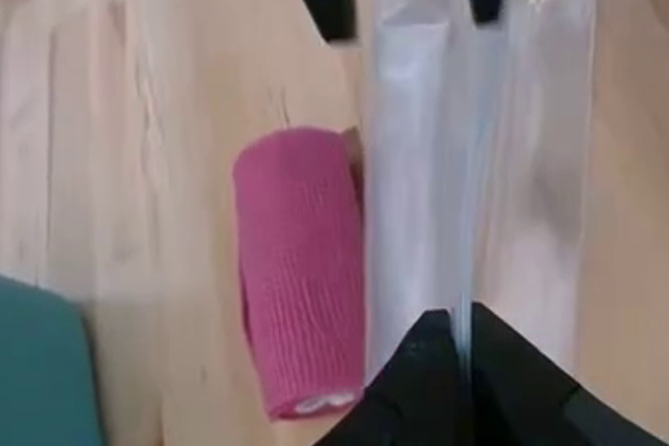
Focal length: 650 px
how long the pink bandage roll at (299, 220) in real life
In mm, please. 102 millimeters
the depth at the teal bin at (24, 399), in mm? 269 millimeters
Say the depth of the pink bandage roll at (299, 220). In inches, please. 9.0 inches
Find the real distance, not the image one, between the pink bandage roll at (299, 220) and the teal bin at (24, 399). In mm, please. 149 millimeters
